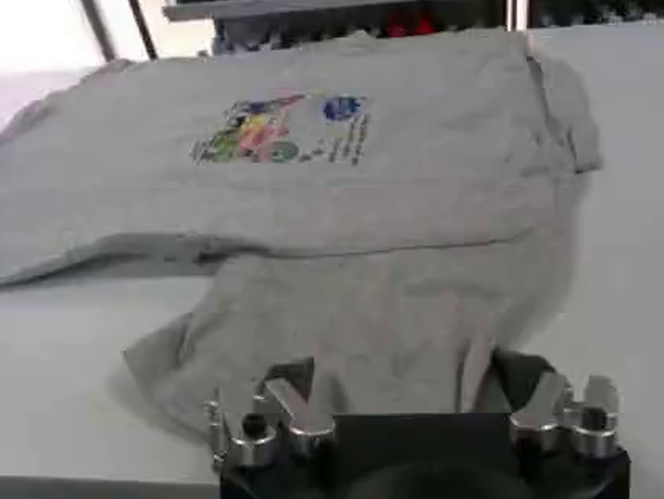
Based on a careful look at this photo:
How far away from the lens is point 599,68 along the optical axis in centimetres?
48.6

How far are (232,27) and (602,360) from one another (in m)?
1.754

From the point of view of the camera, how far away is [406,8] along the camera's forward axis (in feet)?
4.797

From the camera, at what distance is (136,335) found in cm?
29.0

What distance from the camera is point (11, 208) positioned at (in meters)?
0.439

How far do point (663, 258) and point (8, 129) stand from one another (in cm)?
63.1

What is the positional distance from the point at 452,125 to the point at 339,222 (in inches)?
6.22

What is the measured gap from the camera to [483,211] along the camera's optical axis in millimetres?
322

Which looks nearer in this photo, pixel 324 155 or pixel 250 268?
pixel 250 268

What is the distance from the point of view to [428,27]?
53.84 inches

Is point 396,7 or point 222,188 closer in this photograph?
point 222,188

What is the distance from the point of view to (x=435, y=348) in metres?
0.238

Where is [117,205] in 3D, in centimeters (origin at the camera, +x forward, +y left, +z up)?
(41.2, 16.0, 3.3)

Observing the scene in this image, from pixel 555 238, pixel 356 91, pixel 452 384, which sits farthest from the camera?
pixel 356 91

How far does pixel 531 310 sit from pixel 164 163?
0.338 meters

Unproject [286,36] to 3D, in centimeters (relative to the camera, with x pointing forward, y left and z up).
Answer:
(159.4, 13.2, 63.8)

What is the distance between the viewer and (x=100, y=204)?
16.43 inches
